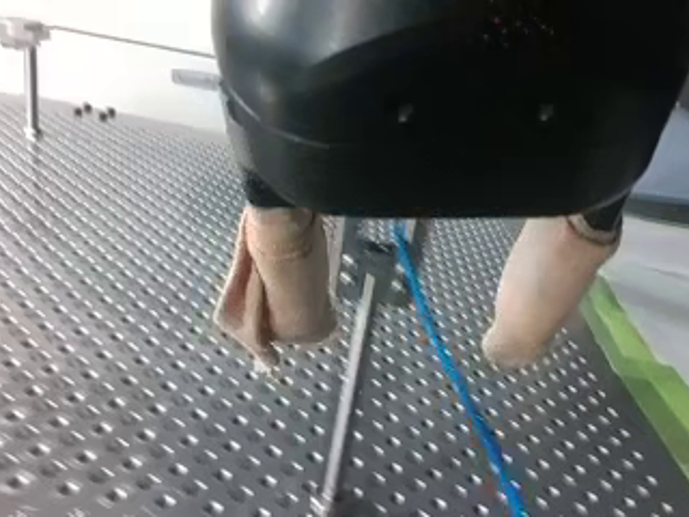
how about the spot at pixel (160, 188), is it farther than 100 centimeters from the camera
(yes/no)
No
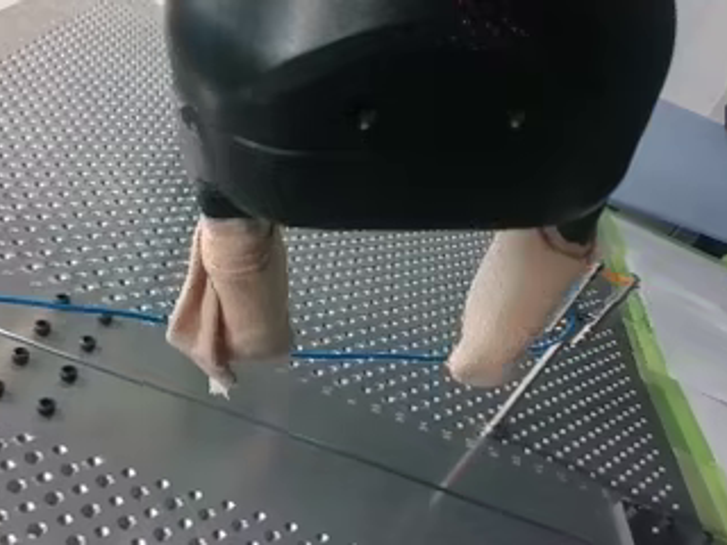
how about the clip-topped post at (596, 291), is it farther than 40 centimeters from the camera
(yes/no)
Yes
